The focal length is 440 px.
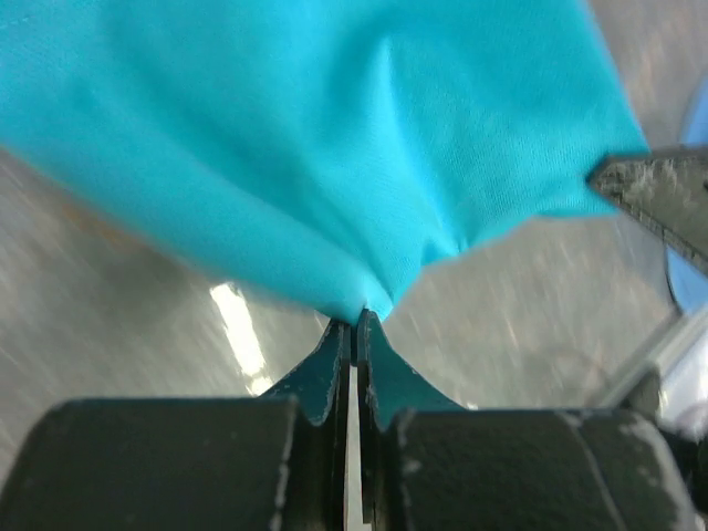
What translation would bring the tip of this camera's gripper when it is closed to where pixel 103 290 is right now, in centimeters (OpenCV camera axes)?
(-9.4, -1.0, 1.1)

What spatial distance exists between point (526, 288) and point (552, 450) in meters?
0.317

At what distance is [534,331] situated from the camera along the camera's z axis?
1.132 feet

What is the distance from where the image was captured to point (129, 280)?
6.52 inches

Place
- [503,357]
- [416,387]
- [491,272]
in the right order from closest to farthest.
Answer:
[416,387] → [491,272] → [503,357]

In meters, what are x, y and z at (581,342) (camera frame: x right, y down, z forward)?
(0.204, 0.069, 0.396)

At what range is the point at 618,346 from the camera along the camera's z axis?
1.476 ft

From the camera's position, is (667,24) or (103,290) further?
(667,24)

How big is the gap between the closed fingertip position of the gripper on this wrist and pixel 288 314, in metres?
0.068

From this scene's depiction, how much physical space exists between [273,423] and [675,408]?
74.2 centimetres

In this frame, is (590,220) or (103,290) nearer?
(103,290)

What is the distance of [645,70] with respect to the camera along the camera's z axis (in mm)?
385

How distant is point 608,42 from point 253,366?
1.193 feet

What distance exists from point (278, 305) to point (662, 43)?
0.434m

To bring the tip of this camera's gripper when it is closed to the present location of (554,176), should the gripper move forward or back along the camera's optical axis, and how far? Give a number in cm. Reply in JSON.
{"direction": "forward", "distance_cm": 2.6}

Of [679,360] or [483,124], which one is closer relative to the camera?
[483,124]

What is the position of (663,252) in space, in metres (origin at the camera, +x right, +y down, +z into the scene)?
(0.341, -0.016, 0.481)

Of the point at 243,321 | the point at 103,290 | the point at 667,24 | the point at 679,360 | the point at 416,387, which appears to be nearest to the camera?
the point at 416,387

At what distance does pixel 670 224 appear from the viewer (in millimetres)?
163

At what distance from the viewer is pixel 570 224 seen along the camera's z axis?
0.350 meters

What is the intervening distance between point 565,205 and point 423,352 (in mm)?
129

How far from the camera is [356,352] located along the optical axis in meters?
0.104

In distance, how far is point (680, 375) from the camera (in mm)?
587

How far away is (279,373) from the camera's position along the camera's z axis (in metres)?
0.211

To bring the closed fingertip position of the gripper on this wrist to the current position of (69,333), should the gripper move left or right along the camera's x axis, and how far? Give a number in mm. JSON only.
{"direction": "left", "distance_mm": 105}

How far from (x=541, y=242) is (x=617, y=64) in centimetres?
16.9

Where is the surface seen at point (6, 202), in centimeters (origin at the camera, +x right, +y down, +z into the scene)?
(-11.6, -2.1, 14.0)
